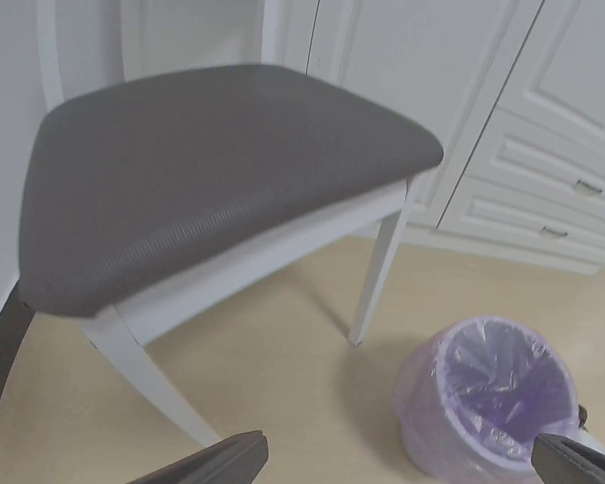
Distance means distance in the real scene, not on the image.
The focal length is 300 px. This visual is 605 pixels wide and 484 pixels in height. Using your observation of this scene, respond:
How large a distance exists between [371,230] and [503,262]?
46.3 cm

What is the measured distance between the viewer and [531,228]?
71.5 cm

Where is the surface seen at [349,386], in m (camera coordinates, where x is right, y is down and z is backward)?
(0.079, 0.273, -0.518)

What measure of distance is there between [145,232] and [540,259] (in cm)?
108.6

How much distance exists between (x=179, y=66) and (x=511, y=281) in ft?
3.384

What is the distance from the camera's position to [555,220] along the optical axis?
677mm

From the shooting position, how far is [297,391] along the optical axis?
51.1cm

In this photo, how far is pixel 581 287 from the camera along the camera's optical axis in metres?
0.757

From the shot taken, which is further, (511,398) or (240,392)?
(240,392)

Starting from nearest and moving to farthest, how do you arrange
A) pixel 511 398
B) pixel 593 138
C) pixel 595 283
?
pixel 511 398
pixel 593 138
pixel 595 283

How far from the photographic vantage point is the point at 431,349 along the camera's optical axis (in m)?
0.337

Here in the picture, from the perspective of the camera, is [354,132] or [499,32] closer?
[354,132]

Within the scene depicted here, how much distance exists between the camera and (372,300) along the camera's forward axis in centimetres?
48.5

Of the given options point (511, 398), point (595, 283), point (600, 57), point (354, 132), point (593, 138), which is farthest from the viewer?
point (595, 283)

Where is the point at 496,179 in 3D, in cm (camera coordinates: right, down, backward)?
(47.6, -17.8, -64.4)

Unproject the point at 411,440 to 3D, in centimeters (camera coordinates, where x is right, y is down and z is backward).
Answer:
(13.9, 28.1, -33.7)

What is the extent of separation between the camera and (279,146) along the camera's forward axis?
9.39 inches

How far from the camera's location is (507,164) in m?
0.611

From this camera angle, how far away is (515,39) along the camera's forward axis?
17.21 inches

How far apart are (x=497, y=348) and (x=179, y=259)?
431 millimetres

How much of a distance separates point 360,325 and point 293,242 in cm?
33.7

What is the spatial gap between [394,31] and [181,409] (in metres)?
0.670
